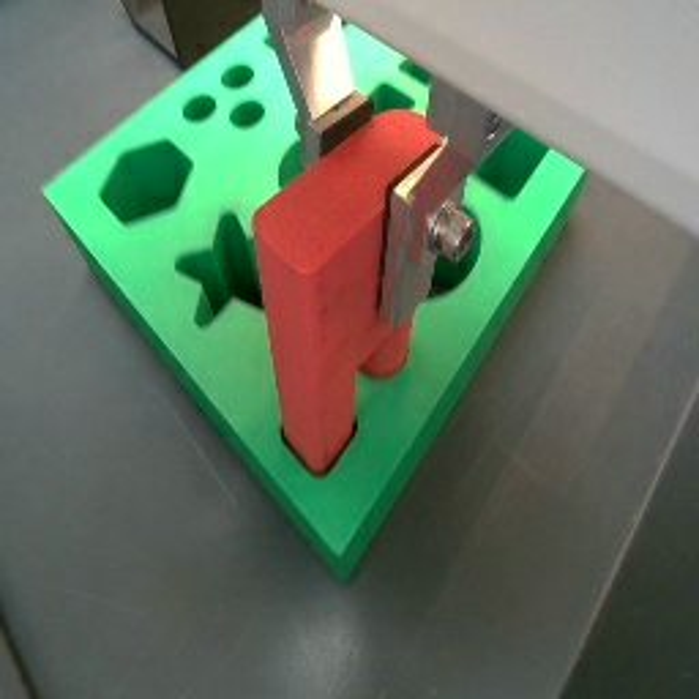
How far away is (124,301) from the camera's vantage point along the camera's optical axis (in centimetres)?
22.9

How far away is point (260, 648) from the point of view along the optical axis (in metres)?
0.192

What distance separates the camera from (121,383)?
0.814ft

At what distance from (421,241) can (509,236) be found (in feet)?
0.393

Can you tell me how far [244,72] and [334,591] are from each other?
0.820 ft

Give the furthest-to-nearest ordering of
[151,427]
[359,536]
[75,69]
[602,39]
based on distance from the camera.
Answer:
[75,69], [151,427], [359,536], [602,39]

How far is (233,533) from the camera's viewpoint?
21.2 centimetres

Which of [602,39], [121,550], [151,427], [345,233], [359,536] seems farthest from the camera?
[151,427]

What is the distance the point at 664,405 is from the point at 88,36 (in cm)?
50.8

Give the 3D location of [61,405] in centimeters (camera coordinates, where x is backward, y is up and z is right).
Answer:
(-24.3, -2.3, -16.1)

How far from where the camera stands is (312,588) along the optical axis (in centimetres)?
20.1

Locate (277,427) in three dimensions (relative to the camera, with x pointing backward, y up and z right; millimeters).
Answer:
(-180, -24, -27)

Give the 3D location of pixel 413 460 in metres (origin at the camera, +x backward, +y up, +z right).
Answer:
(-0.200, -0.038, 0.034)

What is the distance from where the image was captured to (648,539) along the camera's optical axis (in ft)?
0.647

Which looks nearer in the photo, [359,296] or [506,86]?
[506,86]

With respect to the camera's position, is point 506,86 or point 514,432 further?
point 514,432

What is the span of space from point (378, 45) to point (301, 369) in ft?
0.736

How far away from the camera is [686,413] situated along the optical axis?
0.230m

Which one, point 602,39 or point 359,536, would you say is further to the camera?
point 359,536

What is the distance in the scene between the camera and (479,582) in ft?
0.656

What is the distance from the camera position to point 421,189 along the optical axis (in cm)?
11.2

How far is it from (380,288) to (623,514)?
0.166 meters

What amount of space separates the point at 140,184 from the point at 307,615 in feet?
0.709
